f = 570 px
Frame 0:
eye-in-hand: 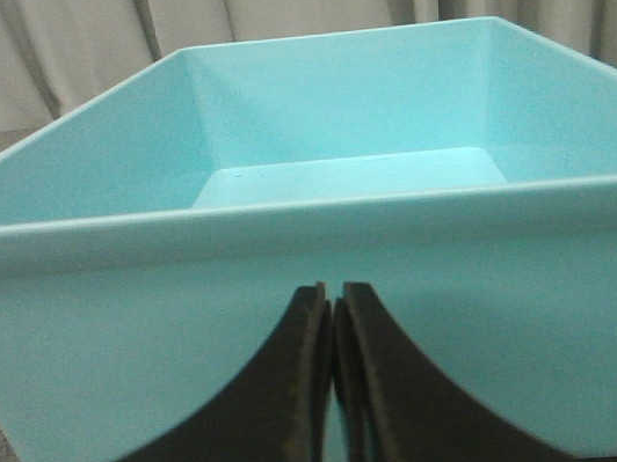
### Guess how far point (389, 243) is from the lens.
5.7 inches.

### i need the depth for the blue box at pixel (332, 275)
5.9 inches.

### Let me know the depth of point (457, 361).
6.5 inches.

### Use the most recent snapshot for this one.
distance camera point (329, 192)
15.4 inches.

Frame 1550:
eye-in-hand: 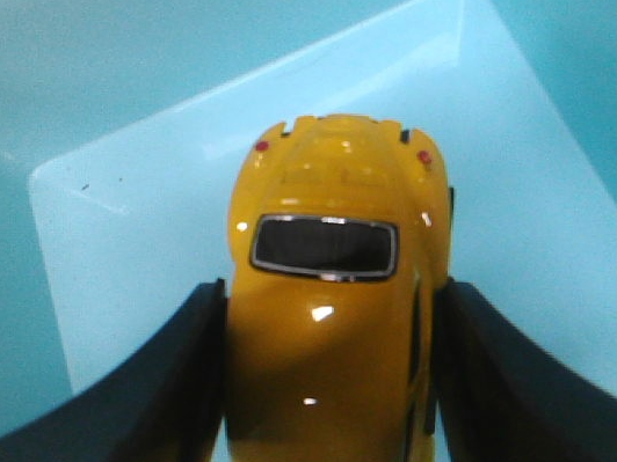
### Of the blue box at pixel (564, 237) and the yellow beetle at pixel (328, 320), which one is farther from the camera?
The blue box.

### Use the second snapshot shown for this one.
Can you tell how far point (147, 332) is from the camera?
9.2 inches.

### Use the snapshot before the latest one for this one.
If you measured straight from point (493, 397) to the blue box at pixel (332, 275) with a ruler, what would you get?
2.5 inches.

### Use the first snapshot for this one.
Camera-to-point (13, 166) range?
8.2 inches.

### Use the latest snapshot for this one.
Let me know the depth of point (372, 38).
9.4 inches.

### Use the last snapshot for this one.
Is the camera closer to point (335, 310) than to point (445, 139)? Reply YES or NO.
YES.

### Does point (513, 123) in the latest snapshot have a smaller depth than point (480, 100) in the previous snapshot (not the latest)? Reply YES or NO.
YES.

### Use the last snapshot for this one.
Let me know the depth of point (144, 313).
9.3 inches.

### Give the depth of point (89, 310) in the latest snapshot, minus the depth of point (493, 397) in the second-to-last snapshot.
2.8 inches.

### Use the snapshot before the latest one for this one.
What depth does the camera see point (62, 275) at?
6.0 inches.

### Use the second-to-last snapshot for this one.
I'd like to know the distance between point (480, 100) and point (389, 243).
11.7 inches.

